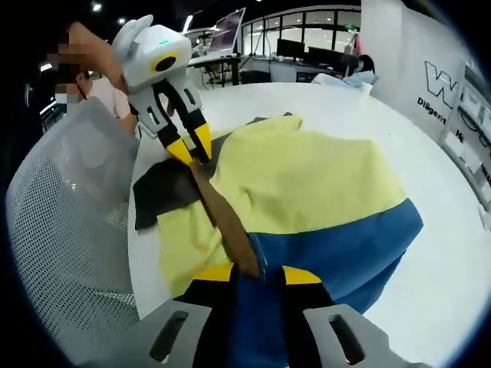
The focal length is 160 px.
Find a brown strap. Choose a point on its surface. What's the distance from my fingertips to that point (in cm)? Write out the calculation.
Where the fingertips would meet: at (267, 257), depth ≈ 12.8 cm
Brown strap: at (224, 218), depth ≈ 14.8 cm
Forward = object depth - fingertip depth = 14.8 - 12.8 = 2.0 cm
Right of the fingertips ≈ -3.9 cm
Down from the fingertips ≈ -3.1 cm
Straight-line distance = √(forward² + right² + down²) = √(2.0² + (-3.9)² + (-3.1)²) = 5.4 cm
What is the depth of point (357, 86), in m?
1.32
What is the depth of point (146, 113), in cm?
14.0
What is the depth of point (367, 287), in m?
0.10
